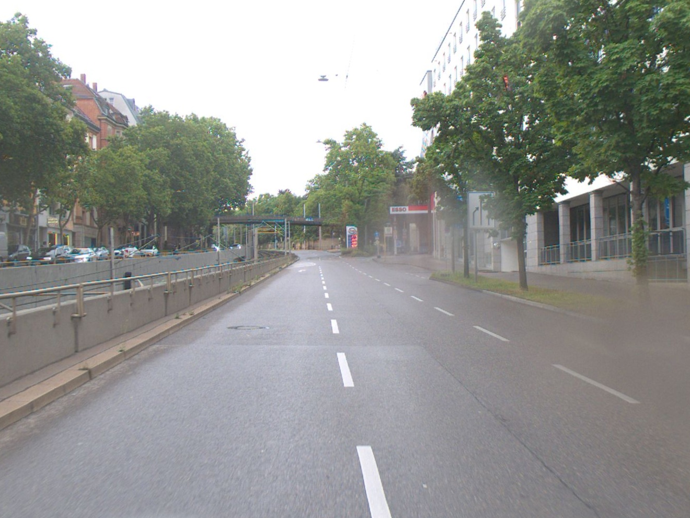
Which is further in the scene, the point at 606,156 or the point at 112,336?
the point at 606,156

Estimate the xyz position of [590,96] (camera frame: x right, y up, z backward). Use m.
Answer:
(5.26, 3.31, -17.94)

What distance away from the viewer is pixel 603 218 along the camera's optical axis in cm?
4335

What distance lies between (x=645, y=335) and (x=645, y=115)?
4533mm

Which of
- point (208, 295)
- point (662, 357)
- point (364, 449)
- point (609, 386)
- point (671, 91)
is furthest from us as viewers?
point (208, 295)

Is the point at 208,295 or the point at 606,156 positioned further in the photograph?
the point at 208,295

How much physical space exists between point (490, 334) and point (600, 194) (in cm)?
2434

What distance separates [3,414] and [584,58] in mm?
14456

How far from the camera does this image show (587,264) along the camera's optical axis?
129 feet

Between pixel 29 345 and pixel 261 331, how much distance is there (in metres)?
7.06

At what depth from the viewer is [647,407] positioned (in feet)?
27.8

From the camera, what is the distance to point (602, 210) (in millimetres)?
43346

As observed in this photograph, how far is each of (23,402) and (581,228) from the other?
149ft

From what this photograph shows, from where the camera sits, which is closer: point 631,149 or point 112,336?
point 112,336

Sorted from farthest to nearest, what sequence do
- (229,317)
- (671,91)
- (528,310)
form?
(528,310), (229,317), (671,91)

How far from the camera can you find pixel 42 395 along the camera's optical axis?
8.31 metres

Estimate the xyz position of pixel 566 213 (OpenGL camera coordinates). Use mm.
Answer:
(11356, 2229, -43082)

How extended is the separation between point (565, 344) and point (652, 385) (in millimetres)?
4372

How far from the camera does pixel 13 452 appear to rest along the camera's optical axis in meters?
6.42

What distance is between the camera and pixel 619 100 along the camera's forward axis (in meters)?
17.9

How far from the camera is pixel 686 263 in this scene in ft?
95.8

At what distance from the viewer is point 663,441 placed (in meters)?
6.93

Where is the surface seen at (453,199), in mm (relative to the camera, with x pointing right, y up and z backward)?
(5458, 2853, -42131)
